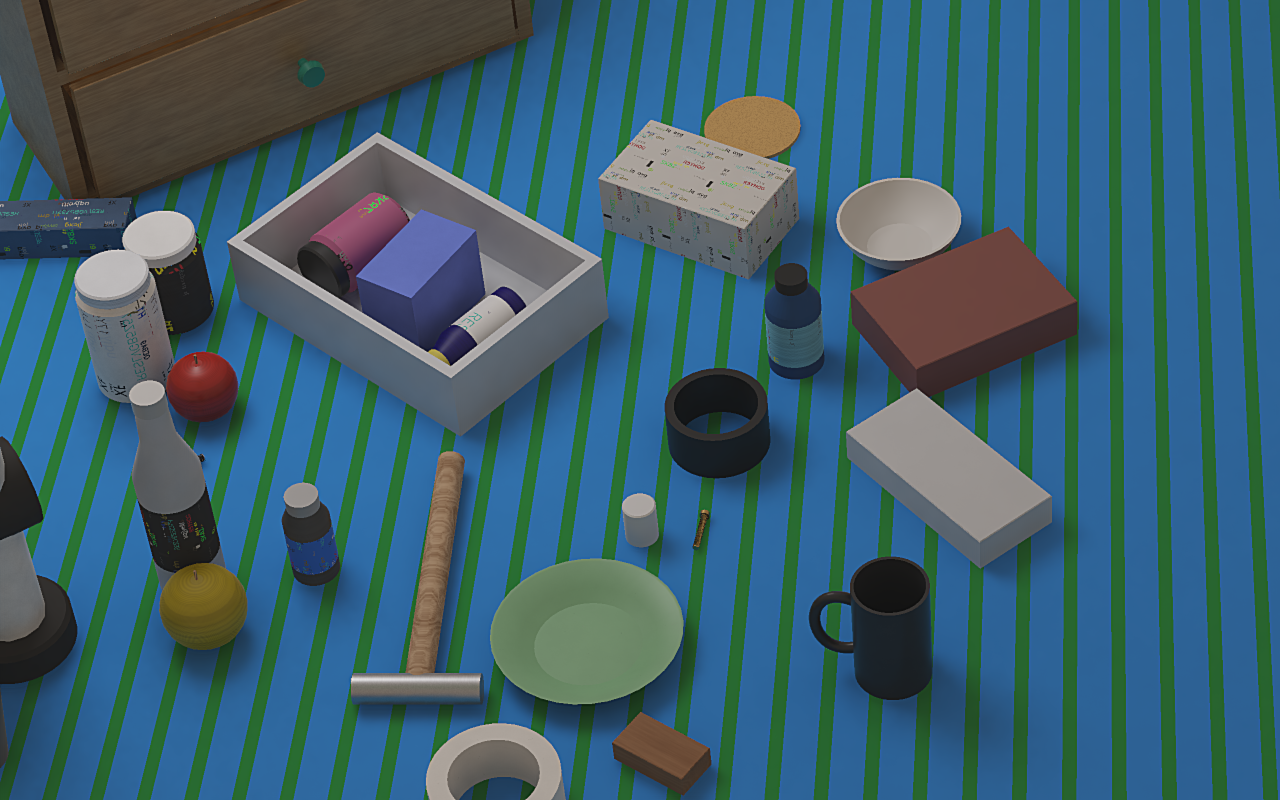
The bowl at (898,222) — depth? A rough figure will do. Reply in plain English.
Estimated at 332 centimeters.
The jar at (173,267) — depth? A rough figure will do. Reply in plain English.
Estimated at 324 centimeters.
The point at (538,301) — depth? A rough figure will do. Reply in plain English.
Estimated at 318 centimeters.
